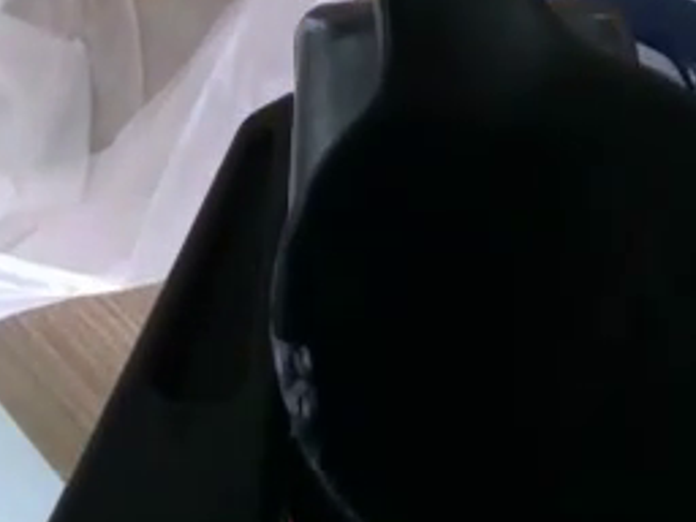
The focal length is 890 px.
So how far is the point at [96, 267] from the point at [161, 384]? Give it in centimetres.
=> About 16.0 cm
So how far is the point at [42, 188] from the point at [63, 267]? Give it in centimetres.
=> About 8.4 cm
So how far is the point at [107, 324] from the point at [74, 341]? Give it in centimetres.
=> About 1.5 cm
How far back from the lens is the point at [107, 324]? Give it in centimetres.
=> About 31.6 cm
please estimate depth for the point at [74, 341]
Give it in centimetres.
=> About 32.1 cm
